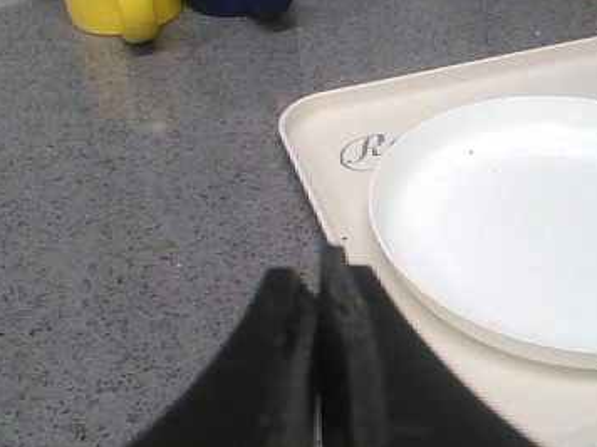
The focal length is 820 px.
Prompt: Where along the depth axis is the surface at x=119, y=417, counting from the camera in inches? Write numbers in words.
Response: Thirteen inches

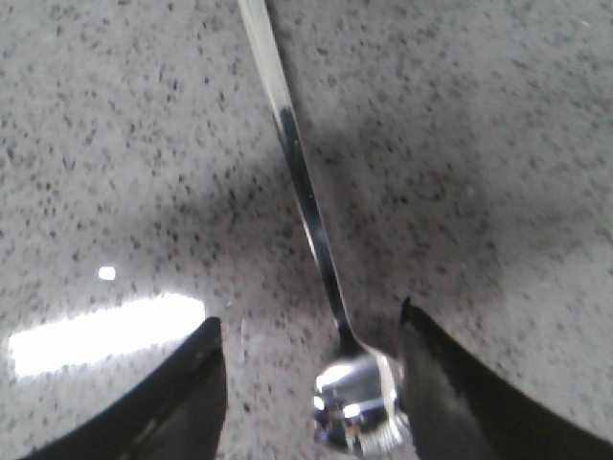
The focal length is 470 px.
Prompt: Where along the depth axis is the surface at x=150, y=361, counting from the camera in inches? Write numbers in words.
Response: Six inches

